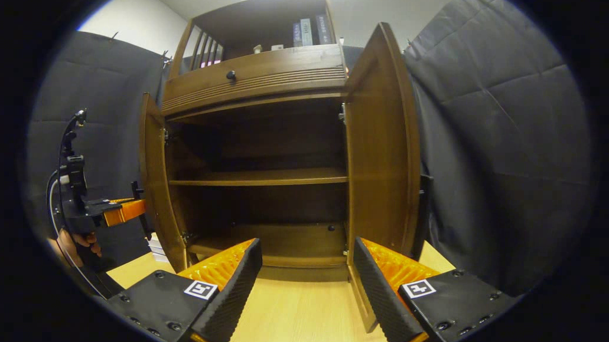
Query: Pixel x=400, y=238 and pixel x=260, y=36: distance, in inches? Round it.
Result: 38
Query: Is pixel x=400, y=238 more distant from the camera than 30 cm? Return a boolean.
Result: false
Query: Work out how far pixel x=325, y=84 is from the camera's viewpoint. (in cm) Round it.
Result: 38
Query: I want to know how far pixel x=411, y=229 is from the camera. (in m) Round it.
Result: 0.14
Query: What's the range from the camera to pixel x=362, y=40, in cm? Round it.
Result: 109
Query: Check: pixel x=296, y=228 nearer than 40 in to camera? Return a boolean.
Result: true
